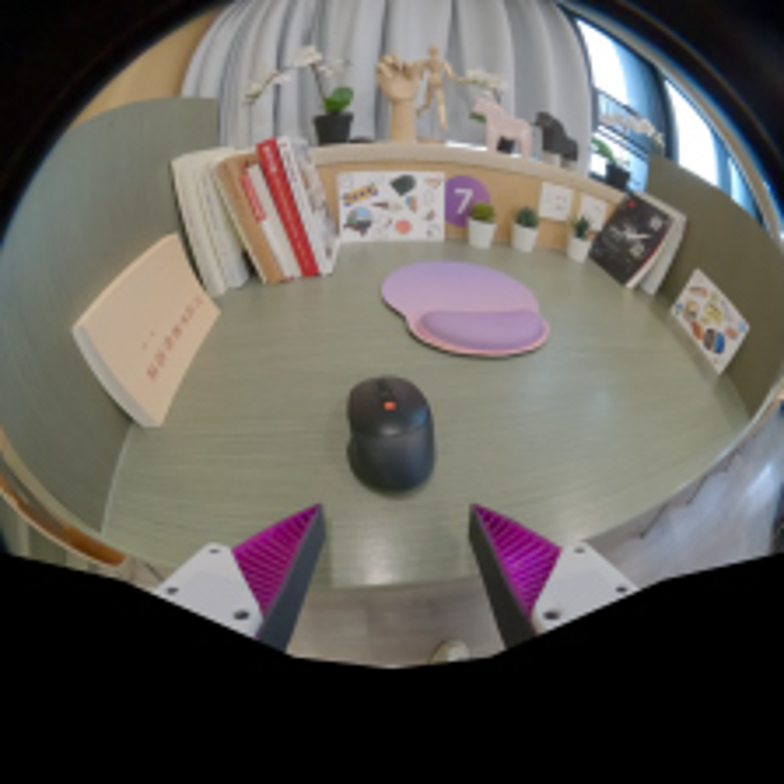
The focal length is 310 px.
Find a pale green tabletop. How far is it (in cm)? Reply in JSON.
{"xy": [579, 421], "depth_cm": 26.5}
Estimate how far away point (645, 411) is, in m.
0.270
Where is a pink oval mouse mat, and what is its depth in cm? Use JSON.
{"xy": [467, 302], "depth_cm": 39.6}
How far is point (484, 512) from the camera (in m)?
0.139
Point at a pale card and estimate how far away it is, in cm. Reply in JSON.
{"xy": [152, 323], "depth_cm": 25.9}
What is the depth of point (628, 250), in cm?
48.3
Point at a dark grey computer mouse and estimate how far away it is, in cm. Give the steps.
Location: (386, 435)
Opposite edges: (351, 434), (432, 434)
Span in the image = 432 − 351 = 81 px
True span ≈ 5.8 cm
Distance = focal length × true span / span in the image = 310 × 5.8 / 81 = 22.2 cm
